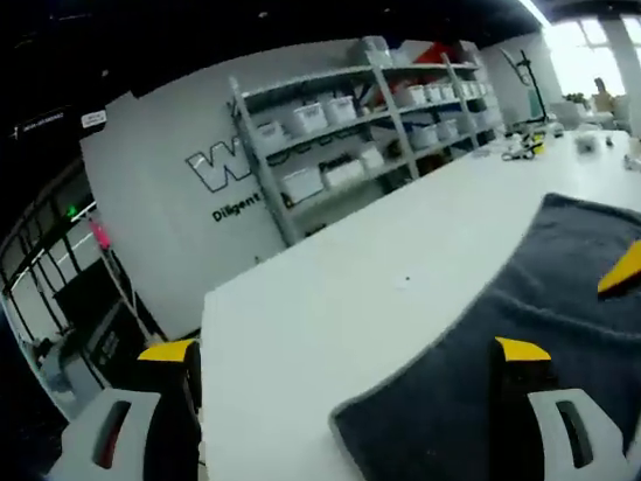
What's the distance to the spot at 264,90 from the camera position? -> 180.1 cm
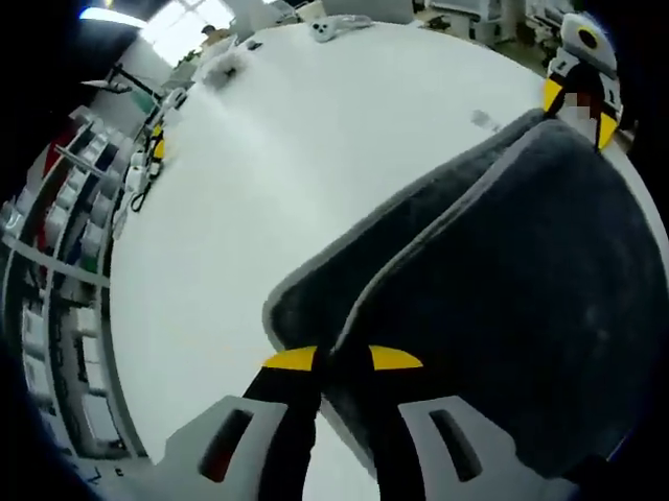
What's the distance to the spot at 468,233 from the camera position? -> 12.3 cm
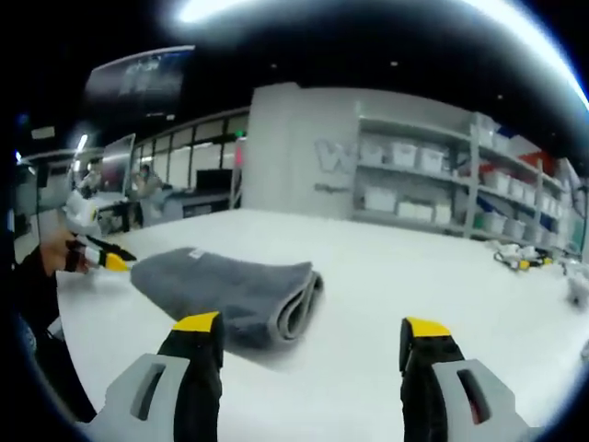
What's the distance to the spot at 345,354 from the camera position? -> 18.8 cm
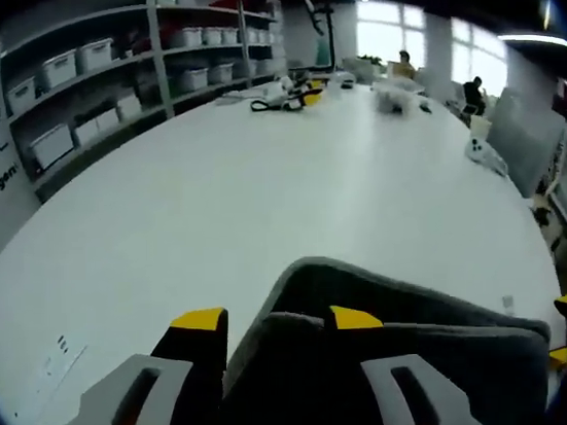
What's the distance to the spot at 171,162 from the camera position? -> 41.4 cm
